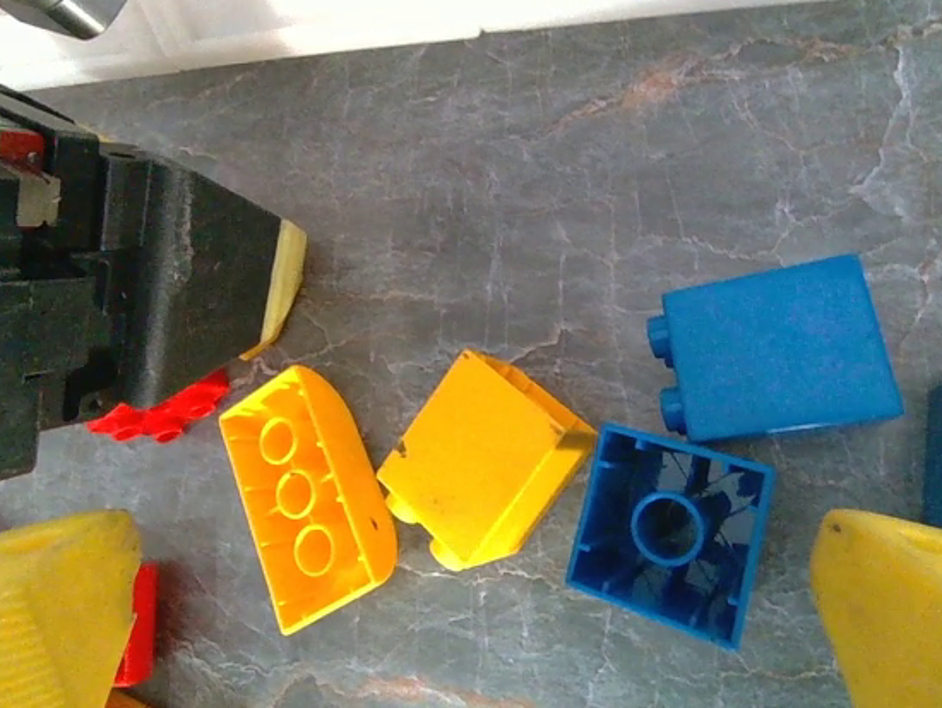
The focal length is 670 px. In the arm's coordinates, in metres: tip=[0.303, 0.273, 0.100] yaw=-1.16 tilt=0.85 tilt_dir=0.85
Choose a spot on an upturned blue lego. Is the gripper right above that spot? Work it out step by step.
Upturned blue lego: pixel (670, 532)
Spot straight below the gripper: (570, 528)
Error right in the image ≈ 0.017 m
Error up in the image ≈ -0.001 m
Image right, in the arm's axes = (cos(yaw), sin(yaw)) = (cos(-1.16), sin(-1.16)) = (0.399, -0.917)
Image up, in the arm's axes = (-sin(yaw), cos(yaw)) = (0.917, 0.399)
Move = error right × image right + error up × image up = 0.017 × (0.399, -0.917) + (-0.001) × (0.917, 0.399) = (0.006, -0.016) m
Goal = tip + move = (0.303, 0.273) + (0.006, -0.016) = (0.309, 0.257) m
Distance to move = √(0.006² + (-0.016)²) = 0.017 m
Lined up (within 0.02 m)? 0.017 < 0.02, so yes
